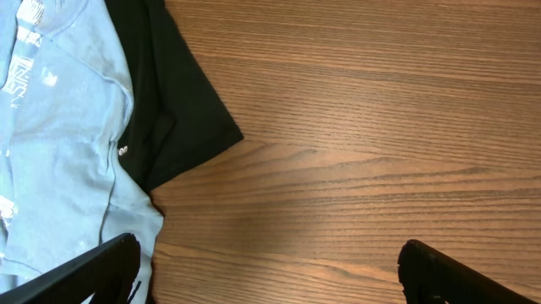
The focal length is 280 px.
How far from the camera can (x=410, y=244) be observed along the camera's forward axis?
0.296 feet

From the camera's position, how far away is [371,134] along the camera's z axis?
29.9cm

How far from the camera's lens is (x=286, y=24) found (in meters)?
0.303

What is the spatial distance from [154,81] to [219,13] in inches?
4.14

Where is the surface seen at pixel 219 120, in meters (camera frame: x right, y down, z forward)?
(-0.057, -0.035, 0.300)

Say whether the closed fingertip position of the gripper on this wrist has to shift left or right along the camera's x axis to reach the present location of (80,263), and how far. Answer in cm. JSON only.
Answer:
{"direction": "left", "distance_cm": 4.7}

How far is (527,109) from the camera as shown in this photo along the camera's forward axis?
0.295 meters

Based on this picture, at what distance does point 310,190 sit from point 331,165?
0.116ft

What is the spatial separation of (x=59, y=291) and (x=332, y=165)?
0.265 meters

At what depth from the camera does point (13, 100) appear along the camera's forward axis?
0.907 ft

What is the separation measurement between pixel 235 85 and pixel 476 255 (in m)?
0.321

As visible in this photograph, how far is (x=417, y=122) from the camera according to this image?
0.977 ft

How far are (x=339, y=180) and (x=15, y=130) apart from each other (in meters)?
0.332

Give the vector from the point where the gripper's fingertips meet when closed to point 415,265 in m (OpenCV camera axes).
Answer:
(0.046, 0.002, -0.009)

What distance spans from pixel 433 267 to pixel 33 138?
339mm

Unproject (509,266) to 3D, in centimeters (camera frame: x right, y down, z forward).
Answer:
(25.6, 12.3, 29.3)

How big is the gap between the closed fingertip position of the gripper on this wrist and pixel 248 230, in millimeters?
213

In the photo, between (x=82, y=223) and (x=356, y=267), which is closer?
(x=82, y=223)

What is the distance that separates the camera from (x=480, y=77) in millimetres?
297

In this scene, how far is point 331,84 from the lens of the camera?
0.986 ft

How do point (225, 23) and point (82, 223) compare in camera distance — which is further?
point (225, 23)

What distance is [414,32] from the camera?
0.299 metres

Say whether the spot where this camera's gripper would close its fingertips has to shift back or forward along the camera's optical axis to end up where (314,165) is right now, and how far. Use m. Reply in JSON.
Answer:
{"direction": "forward", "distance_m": 0.205}

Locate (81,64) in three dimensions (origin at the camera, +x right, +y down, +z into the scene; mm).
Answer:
(-196, -91, 280)
